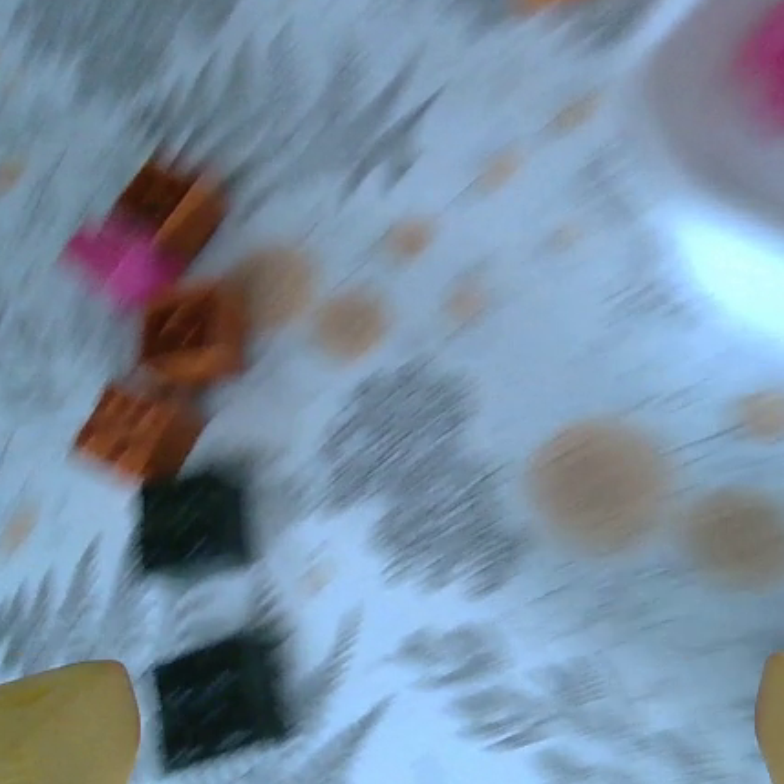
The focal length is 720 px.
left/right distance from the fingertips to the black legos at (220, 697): 62 mm to the left
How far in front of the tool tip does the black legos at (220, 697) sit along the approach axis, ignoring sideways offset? roughly 79 mm
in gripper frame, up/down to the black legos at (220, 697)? 83 mm down
